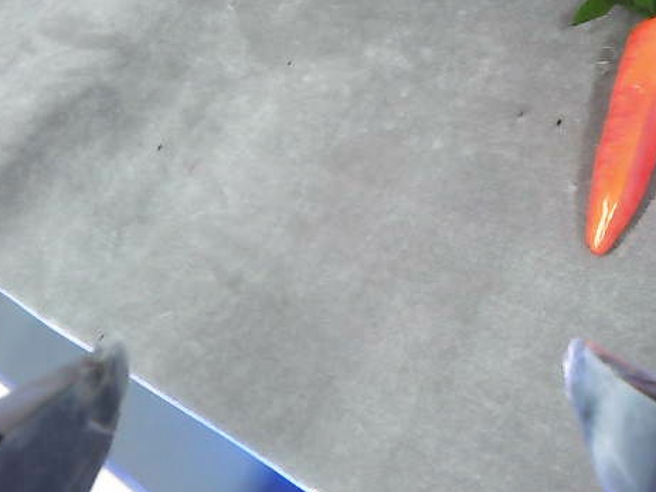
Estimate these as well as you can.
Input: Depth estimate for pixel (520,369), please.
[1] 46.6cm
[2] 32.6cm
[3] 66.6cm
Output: [2]
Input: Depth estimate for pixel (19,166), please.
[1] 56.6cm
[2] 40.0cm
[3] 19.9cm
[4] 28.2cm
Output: [1]
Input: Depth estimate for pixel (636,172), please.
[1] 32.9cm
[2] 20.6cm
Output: [1]
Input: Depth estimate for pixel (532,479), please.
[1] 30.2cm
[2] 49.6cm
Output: [1]
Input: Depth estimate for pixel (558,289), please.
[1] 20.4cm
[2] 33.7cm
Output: [2]
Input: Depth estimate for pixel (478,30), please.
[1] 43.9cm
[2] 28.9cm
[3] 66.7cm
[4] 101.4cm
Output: [1]
